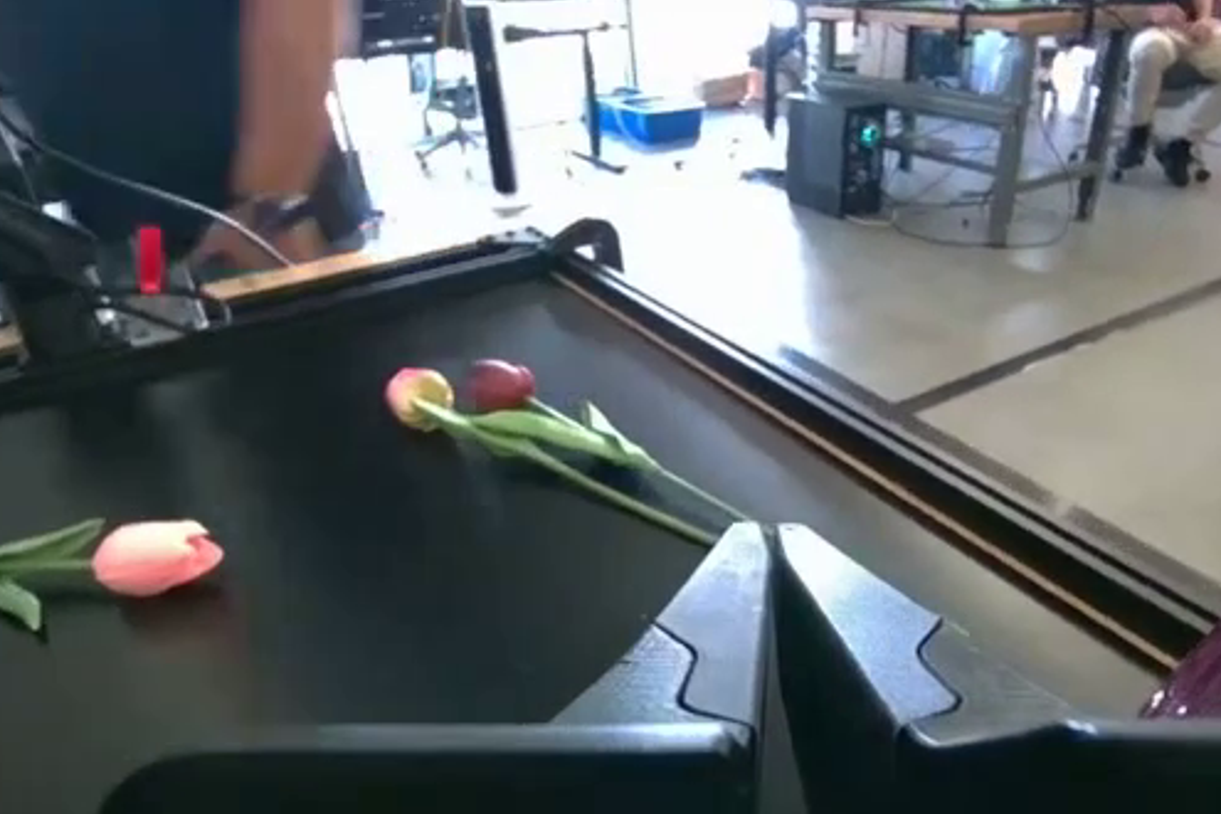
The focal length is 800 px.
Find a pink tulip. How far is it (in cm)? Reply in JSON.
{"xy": [156, 558], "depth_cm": 35.3}
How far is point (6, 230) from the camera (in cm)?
49.3
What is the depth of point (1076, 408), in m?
2.077
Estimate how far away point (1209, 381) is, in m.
2.154
